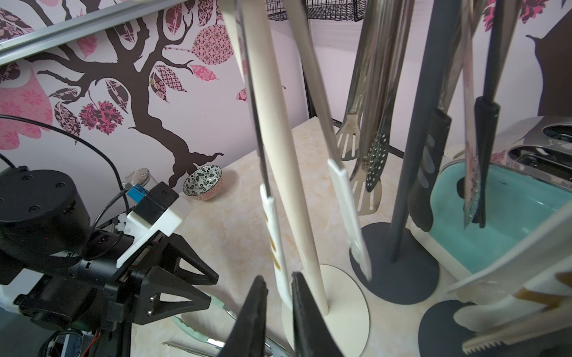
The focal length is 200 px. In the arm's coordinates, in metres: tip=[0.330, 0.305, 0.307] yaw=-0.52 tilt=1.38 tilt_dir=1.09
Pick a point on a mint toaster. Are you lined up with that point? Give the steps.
Mint toaster: at (495, 216)
Going straight down, the gripper lands: below the picture
Offset right in the picture ≈ 0.229 m
Offset up in the picture ≈ 0.113 m
Picture right, in the arm's axes = (cos(yaw), sin(yaw)) = (cos(-0.52), sin(-0.52)) = (0.868, -0.497)
Picture up, in the arm's axes = (-sin(yaw), cos(yaw)) = (0.497, 0.868)
Move = offset right × picture right + offset up × picture up = 0.229 × (0.868, -0.497) + 0.113 × (0.497, 0.868) = (0.255, -0.016) m
New position = tip + move = (0.330, 0.305) + (0.255, -0.016) = (0.585, 0.289) m
Distance to move = √(0.255² + (-0.016)²) = 0.256 m
Lined up (within 0.02 m)? 0.256 ≥ 0.02, so no
